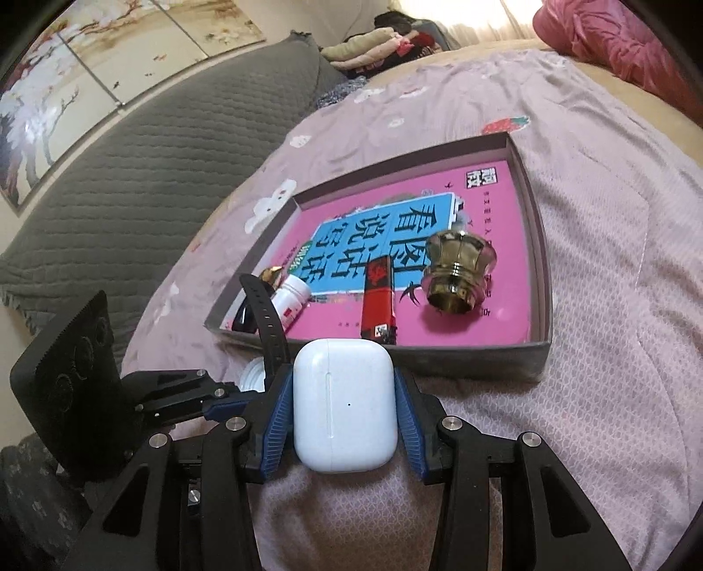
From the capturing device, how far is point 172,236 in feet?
2.29

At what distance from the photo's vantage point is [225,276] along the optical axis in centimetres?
40.3

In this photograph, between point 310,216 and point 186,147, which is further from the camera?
point 186,147

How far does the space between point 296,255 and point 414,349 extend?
22.0 cm

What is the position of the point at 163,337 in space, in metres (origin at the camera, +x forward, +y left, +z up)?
(0.389, 0.316, -0.063)

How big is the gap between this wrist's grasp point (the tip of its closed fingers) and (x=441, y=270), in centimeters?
7.1

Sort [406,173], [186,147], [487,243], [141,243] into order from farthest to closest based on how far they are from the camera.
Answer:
[186,147], [141,243], [406,173], [487,243]

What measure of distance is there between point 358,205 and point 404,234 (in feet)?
0.34

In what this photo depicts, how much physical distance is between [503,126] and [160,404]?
461 millimetres

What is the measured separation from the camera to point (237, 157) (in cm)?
86.8

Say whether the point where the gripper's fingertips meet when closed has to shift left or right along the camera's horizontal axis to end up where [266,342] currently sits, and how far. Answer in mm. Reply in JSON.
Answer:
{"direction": "left", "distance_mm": 47}

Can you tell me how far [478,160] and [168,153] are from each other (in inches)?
36.76

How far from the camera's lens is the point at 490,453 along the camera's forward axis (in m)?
0.07

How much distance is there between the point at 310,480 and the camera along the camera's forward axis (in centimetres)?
14.2

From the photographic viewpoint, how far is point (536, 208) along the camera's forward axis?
0.404ft

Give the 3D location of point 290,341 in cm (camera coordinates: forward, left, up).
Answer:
(17.1, 3.6, -2.6)

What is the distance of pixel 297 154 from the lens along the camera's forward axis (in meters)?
0.61

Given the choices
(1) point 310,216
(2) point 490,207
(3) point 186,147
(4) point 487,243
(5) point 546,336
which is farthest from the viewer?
(3) point 186,147

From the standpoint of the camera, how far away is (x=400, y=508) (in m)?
0.11

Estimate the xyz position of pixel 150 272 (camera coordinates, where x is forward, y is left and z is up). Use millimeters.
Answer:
(644, 577, 83)

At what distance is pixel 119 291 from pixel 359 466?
2.657 feet

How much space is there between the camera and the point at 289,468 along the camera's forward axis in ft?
0.50

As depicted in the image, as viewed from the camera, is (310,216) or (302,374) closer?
(302,374)

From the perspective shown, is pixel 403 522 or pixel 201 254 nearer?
pixel 403 522

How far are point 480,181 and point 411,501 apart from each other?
0.25 m

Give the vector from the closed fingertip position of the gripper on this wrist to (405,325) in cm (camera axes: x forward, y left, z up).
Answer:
(3.8, -3.6, 2.1)

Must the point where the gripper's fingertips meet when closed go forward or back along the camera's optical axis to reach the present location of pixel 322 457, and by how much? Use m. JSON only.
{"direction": "back", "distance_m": 0.036}
